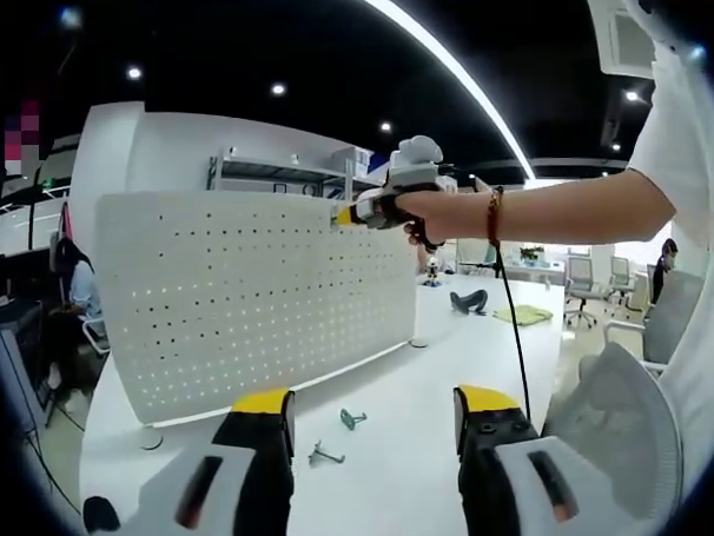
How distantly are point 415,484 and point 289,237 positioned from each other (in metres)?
0.424

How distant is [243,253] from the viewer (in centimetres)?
36.6

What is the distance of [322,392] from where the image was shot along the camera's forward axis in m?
0.443

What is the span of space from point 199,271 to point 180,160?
102.88 inches

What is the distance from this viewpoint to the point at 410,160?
31.1 centimetres

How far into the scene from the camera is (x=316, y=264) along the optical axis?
46.3cm

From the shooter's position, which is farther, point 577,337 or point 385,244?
point 577,337

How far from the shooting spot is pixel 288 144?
287.4 centimetres

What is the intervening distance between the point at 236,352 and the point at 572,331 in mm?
3510

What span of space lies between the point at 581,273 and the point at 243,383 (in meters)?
4.086

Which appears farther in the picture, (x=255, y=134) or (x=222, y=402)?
(x=255, y=134)

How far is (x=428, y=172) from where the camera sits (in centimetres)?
30.2

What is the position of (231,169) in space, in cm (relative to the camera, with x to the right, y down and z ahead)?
(-125.7, -98.5, 212.0)

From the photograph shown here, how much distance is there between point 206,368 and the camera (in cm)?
32.8

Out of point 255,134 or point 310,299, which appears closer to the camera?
point 310,299

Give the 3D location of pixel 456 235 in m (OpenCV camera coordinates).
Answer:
(0.117, -0.040, 0.277)

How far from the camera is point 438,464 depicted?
0.245m
